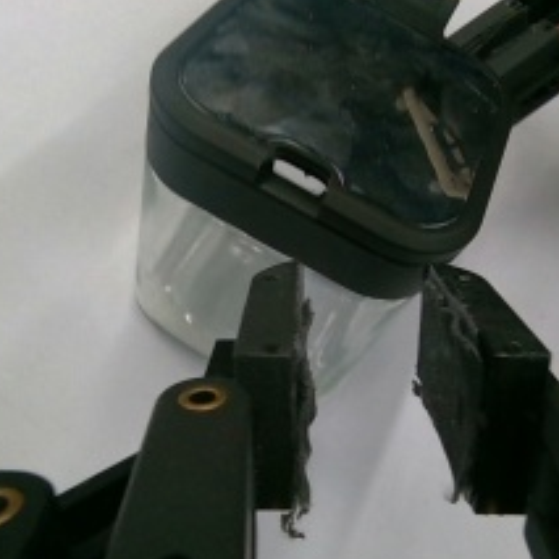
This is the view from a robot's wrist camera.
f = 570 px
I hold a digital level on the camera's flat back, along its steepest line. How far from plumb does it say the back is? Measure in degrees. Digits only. 54
